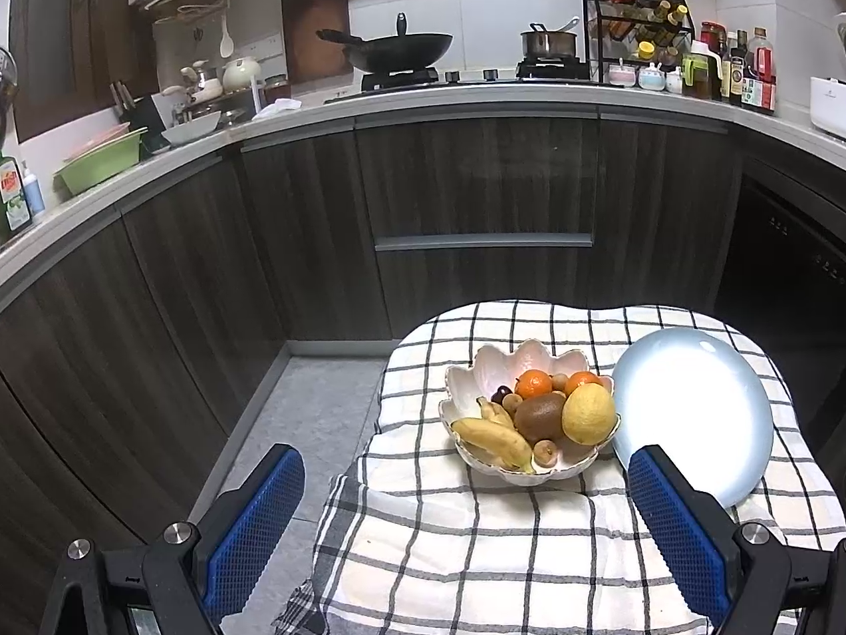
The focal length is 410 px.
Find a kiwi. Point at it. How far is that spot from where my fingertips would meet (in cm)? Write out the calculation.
Where the fingertips would meet: at (465, 440), depth ≈ 13.1 cm
Kiwi: at (539, 417), depth ≈ 41.9 cm
Forward = object depth − fingertip depth = 41.9 − 13.1 = 28.8 cm
Right of the fingertips ≈ 7.7 cm
Down from the fingertips ≈ 5.3 cm
Straight-line distance = √(forward² + right² + down²) = √(28.8² + 7.7² + 5.3²) = 30.3 cm
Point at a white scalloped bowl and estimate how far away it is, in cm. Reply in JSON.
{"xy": [495, 369], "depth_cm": 50.5}
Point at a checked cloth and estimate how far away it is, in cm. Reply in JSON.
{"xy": [465, 607], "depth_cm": 30.1}
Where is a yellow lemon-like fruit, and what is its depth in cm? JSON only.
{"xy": [590, 405], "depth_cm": 37.8}
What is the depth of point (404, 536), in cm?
36.4
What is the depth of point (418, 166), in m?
0.947
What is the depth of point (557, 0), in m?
1.055
